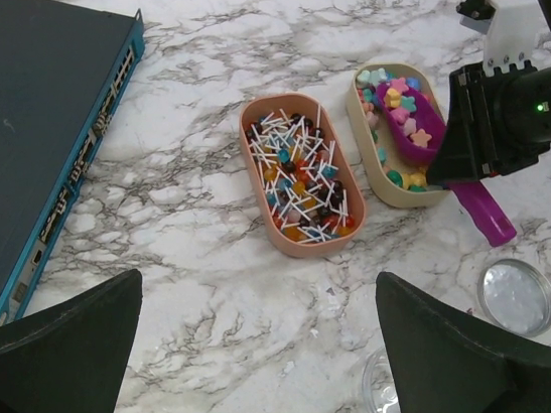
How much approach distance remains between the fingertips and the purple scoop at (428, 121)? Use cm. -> Around 31.2cm to go.
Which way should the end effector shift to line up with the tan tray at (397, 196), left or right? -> Looks like right.
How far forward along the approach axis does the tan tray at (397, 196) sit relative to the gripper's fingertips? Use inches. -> 8.9in in the pointing direction.
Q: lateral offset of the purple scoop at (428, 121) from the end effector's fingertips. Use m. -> Just about 0.185m right.
